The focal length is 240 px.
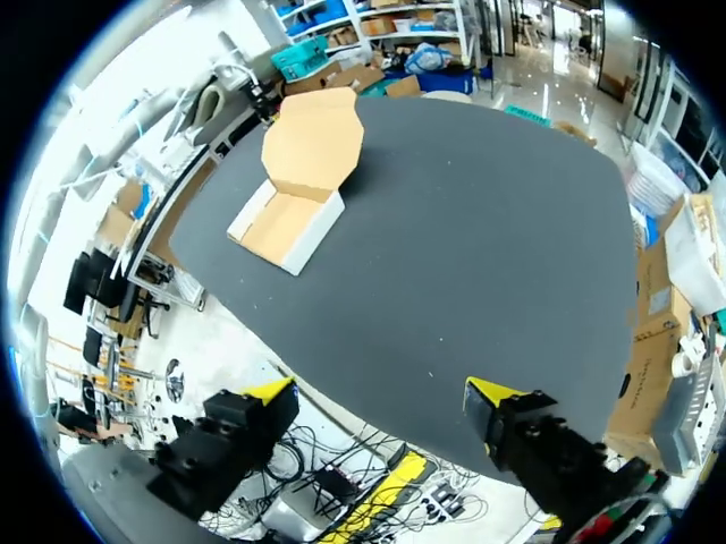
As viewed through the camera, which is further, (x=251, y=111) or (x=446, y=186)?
(x=251, y=111)

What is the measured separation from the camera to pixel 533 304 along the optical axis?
0.262 meters

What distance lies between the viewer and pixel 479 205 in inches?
13.01

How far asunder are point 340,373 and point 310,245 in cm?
19.8

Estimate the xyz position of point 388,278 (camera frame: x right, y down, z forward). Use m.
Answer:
(0.014, -0.016, 0.324)

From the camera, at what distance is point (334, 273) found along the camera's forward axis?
0.347 meters

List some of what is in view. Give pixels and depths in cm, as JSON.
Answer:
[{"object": "box", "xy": [297, 187], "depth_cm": 39.9}]

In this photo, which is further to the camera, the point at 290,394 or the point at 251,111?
the point at 251,111

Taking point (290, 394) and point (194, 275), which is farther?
point (194, 275)

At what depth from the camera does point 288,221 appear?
1.350 feet

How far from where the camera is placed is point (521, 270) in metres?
0.282

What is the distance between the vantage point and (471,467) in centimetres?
21.1

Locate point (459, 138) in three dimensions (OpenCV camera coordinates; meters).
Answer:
(0.167, -0.310, 0.397)

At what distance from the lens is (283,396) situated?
0.091 meters

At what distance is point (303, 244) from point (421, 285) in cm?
18.4

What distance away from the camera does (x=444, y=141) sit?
403mm

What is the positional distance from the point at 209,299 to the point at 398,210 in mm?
1710

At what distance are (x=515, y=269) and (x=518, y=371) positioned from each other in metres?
0.135
